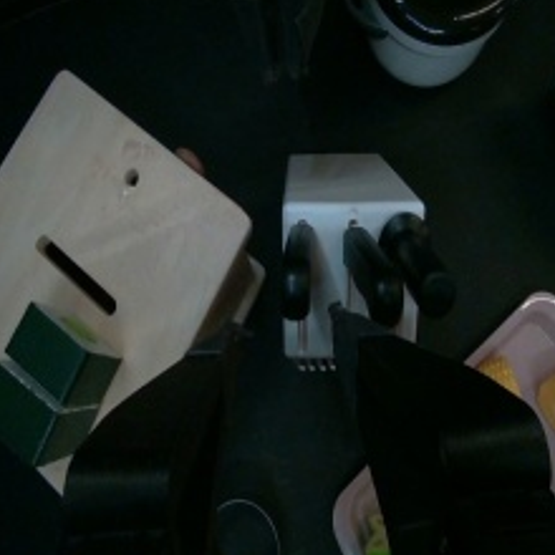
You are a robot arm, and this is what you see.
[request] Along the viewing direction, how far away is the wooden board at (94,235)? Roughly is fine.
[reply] 22 centimeters.
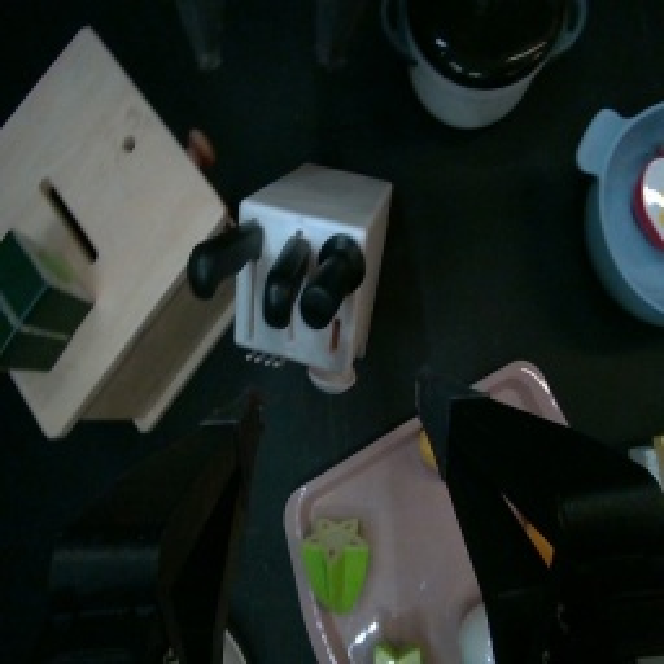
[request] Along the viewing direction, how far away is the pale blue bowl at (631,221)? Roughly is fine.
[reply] 30 centimeters.
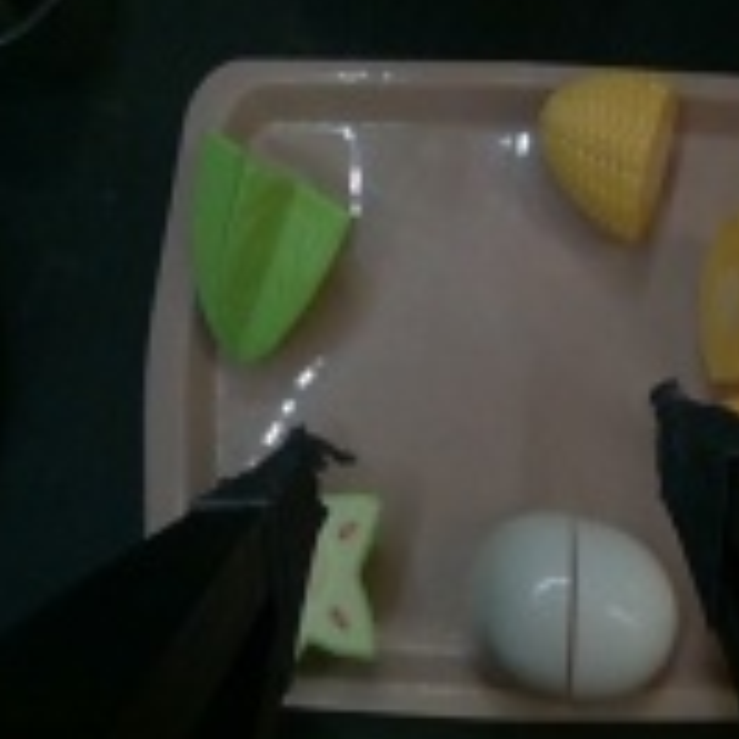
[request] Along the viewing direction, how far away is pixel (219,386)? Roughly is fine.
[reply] 28 centimeters.
